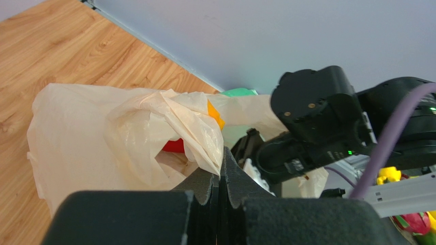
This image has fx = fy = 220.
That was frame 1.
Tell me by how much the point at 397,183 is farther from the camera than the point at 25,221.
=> 80 millimetres
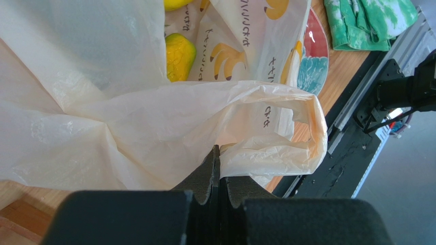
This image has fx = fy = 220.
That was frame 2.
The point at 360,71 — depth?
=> 482 millimetres
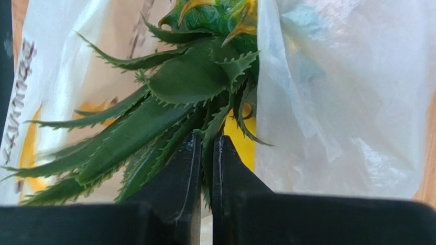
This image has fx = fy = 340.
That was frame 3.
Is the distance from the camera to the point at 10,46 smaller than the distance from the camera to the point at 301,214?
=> no
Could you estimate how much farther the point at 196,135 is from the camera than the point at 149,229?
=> 100 millimetres
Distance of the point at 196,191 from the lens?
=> 91 millimetres
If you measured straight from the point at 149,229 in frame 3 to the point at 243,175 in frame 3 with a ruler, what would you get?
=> 60 millimetres
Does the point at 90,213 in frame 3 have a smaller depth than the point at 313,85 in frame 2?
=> yes
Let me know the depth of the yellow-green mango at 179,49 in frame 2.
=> 263 millimetres
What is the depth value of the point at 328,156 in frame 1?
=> 233 millimetres
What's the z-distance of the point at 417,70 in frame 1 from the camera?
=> 528 millimetres
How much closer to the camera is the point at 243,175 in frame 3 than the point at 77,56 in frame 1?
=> 373 millimetres
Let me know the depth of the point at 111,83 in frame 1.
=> 483 millimetres
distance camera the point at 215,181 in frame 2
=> 92 millimetres
